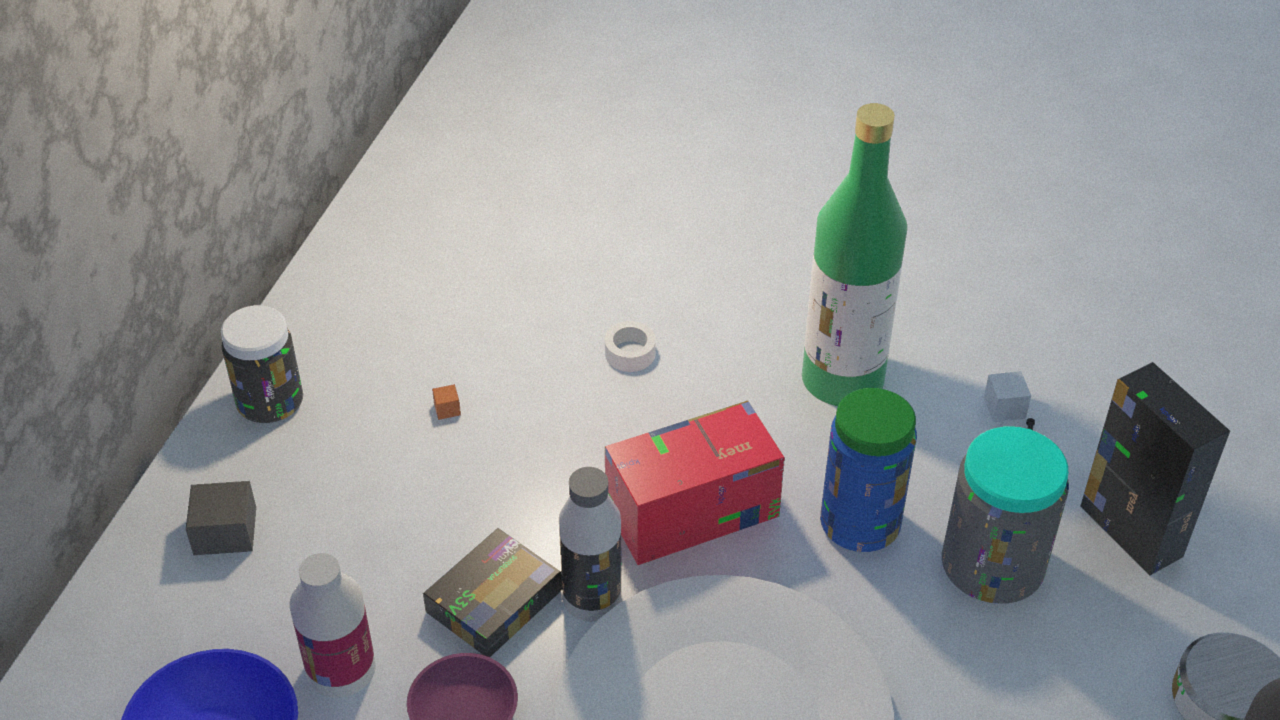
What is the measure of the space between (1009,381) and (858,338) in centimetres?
15.1

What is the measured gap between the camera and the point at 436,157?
1.793 meters

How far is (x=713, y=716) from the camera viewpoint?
1.318 metres

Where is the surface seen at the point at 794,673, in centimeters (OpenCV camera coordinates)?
(12.1, 24.6, 134.6)

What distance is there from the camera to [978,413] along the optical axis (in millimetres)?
1542

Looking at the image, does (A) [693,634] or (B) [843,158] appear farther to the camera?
(B) [843,158]

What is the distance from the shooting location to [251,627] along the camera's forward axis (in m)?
1.380

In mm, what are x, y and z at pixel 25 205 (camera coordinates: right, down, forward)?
(-456, -115, 1275)

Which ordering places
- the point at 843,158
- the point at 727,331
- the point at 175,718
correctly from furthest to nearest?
the point at 843,158, the point at 727,331, the point at 175,718

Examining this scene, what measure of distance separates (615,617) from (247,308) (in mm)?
429

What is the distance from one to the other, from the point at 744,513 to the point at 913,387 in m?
0.232

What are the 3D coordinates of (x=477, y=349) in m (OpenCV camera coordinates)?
(-0.151, -0.010, 1.598)

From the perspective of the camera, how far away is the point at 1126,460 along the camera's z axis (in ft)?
4.538

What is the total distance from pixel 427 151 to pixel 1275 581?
93.1 centimetres

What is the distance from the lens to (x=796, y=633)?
4.473ft

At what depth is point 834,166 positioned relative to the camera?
178.3 centimetres

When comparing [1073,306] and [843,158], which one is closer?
[1073,306]

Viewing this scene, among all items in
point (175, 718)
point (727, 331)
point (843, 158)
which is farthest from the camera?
point (843, 158)

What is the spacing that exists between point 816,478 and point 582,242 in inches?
14.57

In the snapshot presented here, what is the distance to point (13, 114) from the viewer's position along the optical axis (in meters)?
1.235

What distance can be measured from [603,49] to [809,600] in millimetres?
791

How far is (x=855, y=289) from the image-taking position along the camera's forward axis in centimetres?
144.3

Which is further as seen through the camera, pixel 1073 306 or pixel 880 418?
pixel 1073 306
